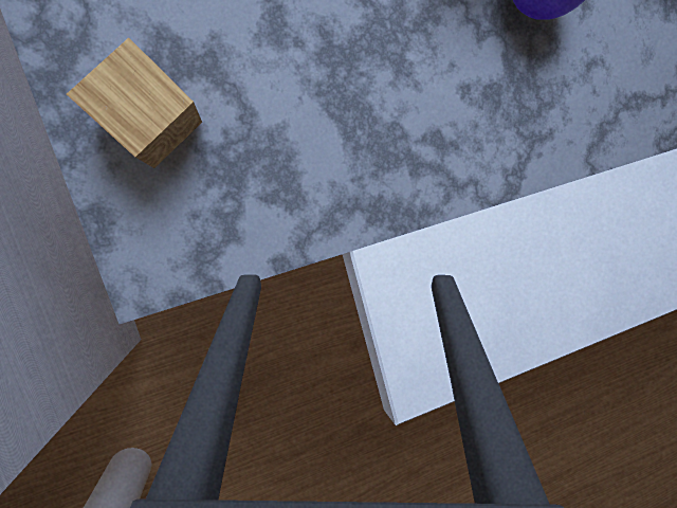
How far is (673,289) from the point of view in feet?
1.127

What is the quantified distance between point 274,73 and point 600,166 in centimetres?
26.9

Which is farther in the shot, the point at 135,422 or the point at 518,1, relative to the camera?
the point at 135,422

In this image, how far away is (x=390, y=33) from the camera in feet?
0.869

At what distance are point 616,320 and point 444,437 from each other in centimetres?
85.6

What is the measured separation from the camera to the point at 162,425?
34.61 inches

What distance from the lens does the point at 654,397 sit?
48.29 inches

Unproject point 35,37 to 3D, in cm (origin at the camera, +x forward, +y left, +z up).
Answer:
(21.7, 17.2, 12.3)

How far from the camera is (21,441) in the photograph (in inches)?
16.22

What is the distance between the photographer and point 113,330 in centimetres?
72.6

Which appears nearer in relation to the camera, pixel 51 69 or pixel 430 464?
pixel 51 69

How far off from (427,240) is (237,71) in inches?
6.83

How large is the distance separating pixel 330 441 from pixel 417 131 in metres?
0.908

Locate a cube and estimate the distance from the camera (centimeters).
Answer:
(136, 104), 19.4 centimeters

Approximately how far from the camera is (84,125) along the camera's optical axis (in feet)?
0.741

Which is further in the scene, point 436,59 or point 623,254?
point 623,254

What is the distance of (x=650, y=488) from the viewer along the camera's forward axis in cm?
125.3

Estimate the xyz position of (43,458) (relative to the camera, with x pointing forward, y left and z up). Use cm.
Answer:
(82.7, 63.8, -44.3)
